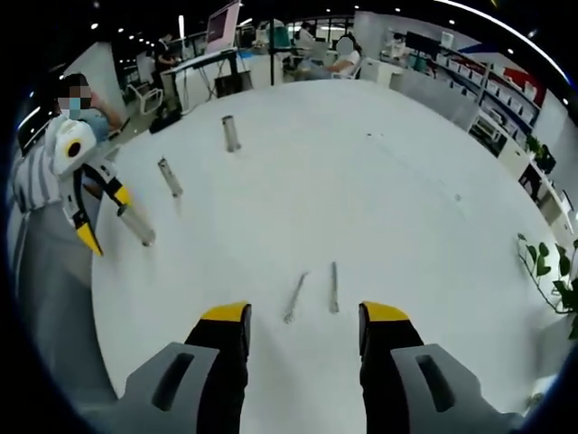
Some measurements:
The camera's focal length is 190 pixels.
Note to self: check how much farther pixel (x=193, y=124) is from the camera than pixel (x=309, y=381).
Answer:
27.6 cm.
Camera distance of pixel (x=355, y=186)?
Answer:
25.7 cm.
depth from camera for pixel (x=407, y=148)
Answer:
33.7 cm.
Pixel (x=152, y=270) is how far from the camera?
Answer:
17.2 cm.
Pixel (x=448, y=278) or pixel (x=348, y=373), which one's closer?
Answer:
Pixel (x=348, y=373).
